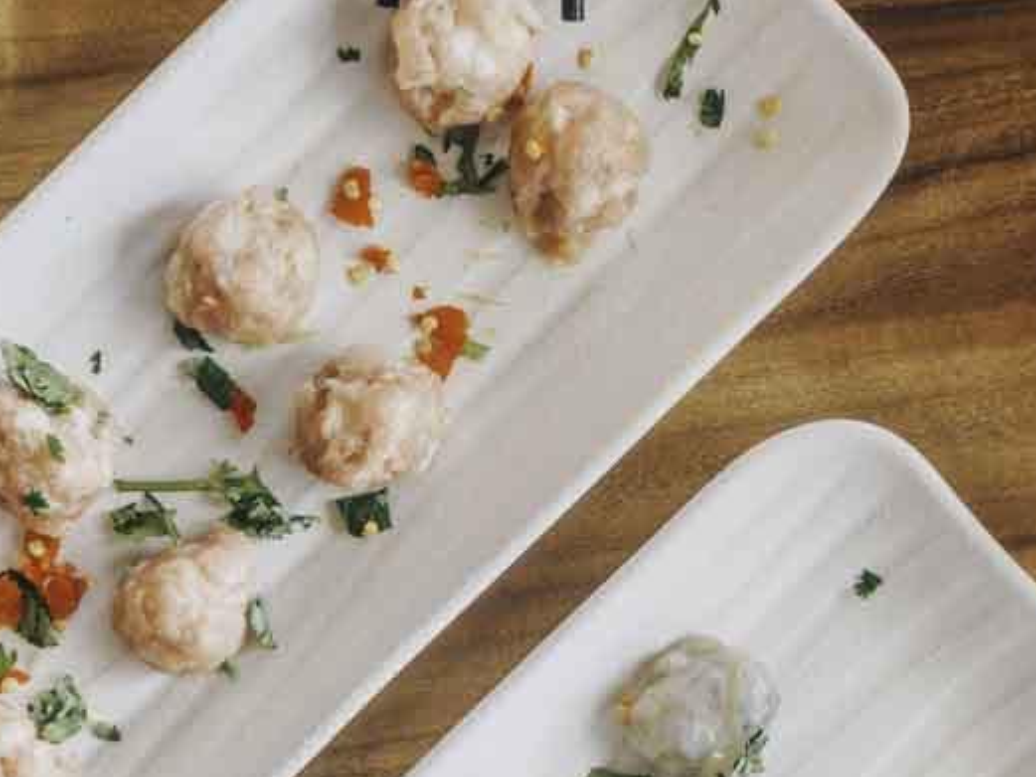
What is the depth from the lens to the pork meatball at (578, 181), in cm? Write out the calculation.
Opposite edges: (566, 78), (566, 262)
Physical span across the line of sight ≈ 3.7 cm
Span in the image = 262 - 78 = 184 px
Focal length ≈ 3140 px
Distance from the camera = focal length × physical span / span in the image = 3140 × 3.7 / 184 = 63.1 cm
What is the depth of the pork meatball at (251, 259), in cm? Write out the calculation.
Opposite edges: (162, 269), (321, 268)
Physical span across the line of sight ≈ 3.2 cm
Span in the image = √((321 - 162)² + (269 - 268)²) = 159 px
Distance from the camera = focal length × physical span / span in the image = 3140 × 3.2 / 159 = 63.2 cm
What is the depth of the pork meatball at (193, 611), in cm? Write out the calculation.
Opposite edges: (112, 602), (254, 602)
Physical span across the line of sight ≈ 2.9 cm
Span in the image = 254 - 112 = 142 px
Distance from the camera = focal length × physical span / span in the image = 3140 × 2.9 / 142 = 64.1 cm
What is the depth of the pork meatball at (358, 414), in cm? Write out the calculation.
Opposite edges: (291, 423), (445, 423)
Physical span across the line of sight ≈ 3.1 cm
Span in the image = 445 - 291 = 154 px
Distance from the camera = focal length × physical span / span in the image = 3140 × 3.1 / 154 = 63.2 cm
